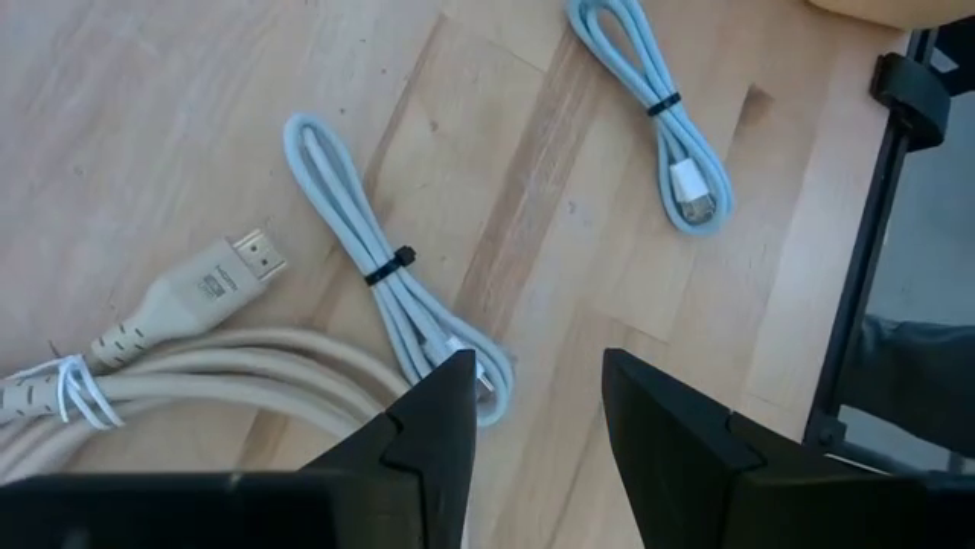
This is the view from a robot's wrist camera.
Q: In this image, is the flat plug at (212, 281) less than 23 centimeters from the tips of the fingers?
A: yes
